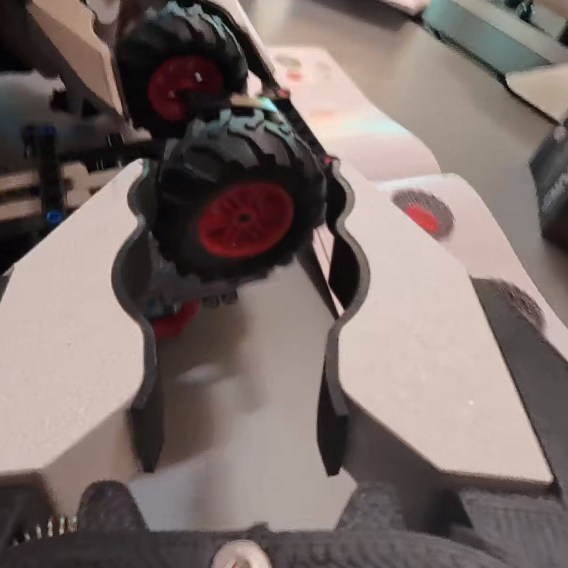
Query: What's the z-distance of the point at (249,484) from the camera?
Result: 8.1 inches.
Query: What's the z-distance of the point at (434,145) from the camera?
Result: 15.6 inches.
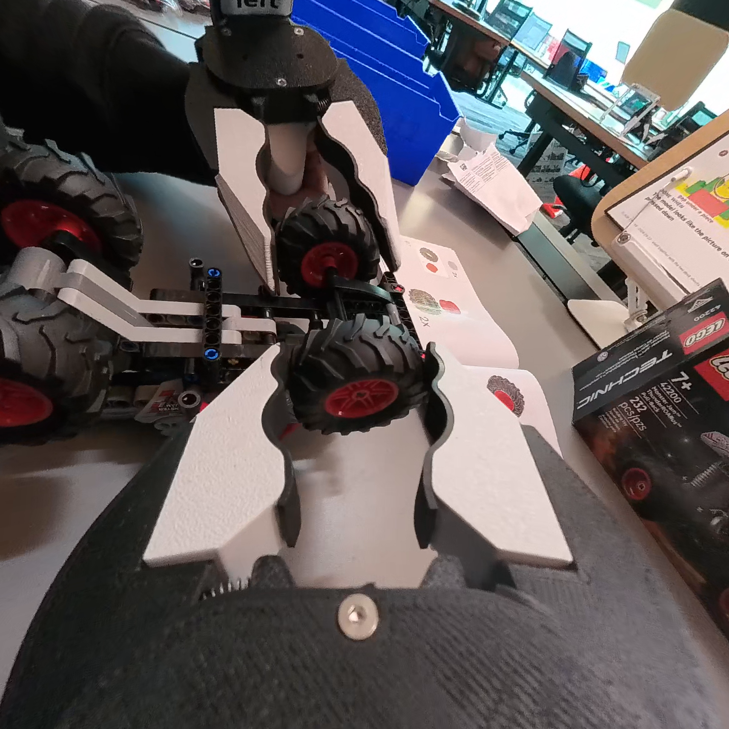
Query: What's the z-distance of the stand at pixel (701,212) from the camera?
Result: 14.3 inches.
Query: What's the z-distance of the chassis at pixel (210,314) from the camera?
Result: 5.8 inches.
